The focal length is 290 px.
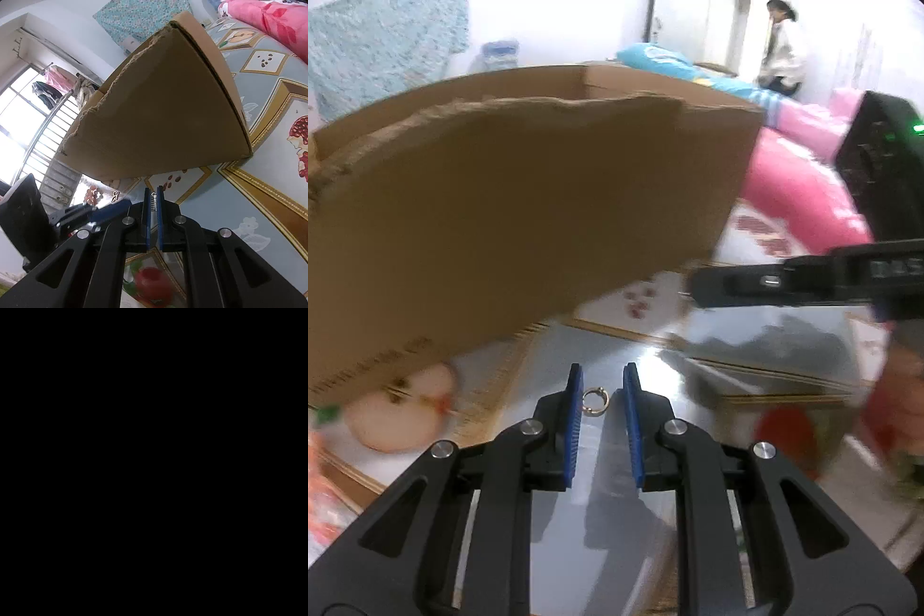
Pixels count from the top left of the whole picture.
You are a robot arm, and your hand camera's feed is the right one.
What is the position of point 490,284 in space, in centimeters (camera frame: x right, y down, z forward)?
(-5.1, -1.0, 11.2)

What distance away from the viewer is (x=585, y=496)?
98 mm

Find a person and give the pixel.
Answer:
(782, 52)

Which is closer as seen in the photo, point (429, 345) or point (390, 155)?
point (390, 155)

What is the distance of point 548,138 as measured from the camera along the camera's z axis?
3.16 inches

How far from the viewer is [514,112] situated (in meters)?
0.067

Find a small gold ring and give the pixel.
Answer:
[594,402]

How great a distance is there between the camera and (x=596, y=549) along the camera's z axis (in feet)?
0.274

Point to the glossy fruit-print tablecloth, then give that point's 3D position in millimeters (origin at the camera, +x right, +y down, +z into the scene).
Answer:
[696, 378], at (41, 36, 139)

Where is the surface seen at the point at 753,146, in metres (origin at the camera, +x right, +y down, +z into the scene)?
(0.086, -0.099, 0.144)

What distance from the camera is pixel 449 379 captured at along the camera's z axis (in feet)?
0.399

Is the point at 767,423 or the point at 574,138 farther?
the point at 767,423

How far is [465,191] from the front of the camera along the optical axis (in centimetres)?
7.7

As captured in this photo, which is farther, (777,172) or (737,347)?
(777,172)

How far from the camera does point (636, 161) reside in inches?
4.26

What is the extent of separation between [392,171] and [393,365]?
0.092m

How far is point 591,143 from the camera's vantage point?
90 millimetres

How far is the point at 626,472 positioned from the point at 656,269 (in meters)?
0.120

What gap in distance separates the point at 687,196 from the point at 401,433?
0.188 meters

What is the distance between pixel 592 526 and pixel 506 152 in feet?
0.447

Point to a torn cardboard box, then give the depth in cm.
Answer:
(506, 213), 9.3 cm
